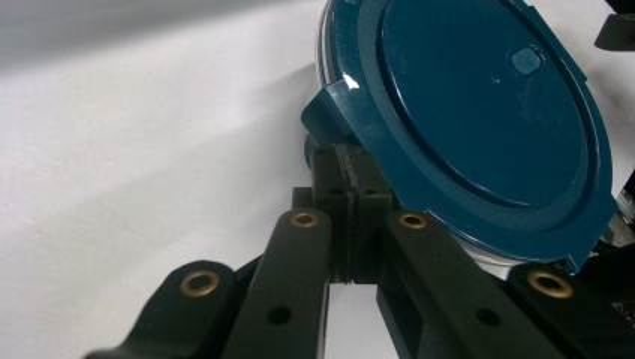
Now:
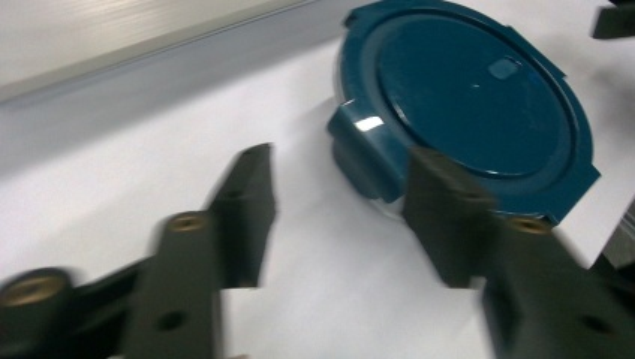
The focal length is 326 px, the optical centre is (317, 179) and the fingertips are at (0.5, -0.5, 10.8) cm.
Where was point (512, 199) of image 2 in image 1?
[525, 237]
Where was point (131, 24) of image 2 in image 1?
out of view
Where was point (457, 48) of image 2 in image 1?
[476, 26]
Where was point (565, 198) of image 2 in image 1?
[584, 237]
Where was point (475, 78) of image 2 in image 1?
[495, 70]
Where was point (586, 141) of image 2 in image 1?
[606, 166]
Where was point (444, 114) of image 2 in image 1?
[457, 115]
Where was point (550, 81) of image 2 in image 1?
[572, 86]
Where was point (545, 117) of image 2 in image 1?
[567, 131]
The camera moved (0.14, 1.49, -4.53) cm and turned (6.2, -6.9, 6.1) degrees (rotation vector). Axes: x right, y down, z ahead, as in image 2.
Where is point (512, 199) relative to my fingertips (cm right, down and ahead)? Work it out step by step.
Match in image 1: (525, 237)
Lens distortion: small
Without the rotation = (525, 237) rotated by (-6.2, 6.9, -6.1) degrees = (599, 254)
Parallax in x = 599 − 512 = 87 px
Pixels from centre = 599 − 317 = 282 px
Depth = (focal length × move right − pixels from centre × move ahead) / parallax = (326 × 0.14 − 282 × (-4.53)) / 87 = (45.64 − (-1277.46)) / 87 = 1323.1 / 87 = 15.2 cm
Right of the camera = (x − centre x) × depth / focal length = (512 − 317) × 15.2 / 326 = 9.1 cm
Down from the camera = (y − centre y) × depth / focal length = (199 − 179) × 15.2 / 326 = 0.9 cm
Offset = (right, down, depth) − fingertips = (9.1, 0.9, 15.2) − (0.5, -0.5, 10.8) = (8.6, 1.4, 4.4) cm
If I closed now, would that point be between the fingertips? no
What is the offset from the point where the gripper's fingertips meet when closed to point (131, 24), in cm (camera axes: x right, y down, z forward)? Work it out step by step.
Match in image 1: out of view, so can't triangulate
Depth by eye ≈ 21.4 cm
Right of the camera ≈ -12.4 cm
Down from the camera ≈ -10.3 cm
Offset = (right, down, depth) − fingertips = (-12.4, -10.3, 21.4) − (0.5, -0.5, 10.8) = (-12.9, -9.8, 10.6) cm
If I closed now, would that point be between the fingertips? no
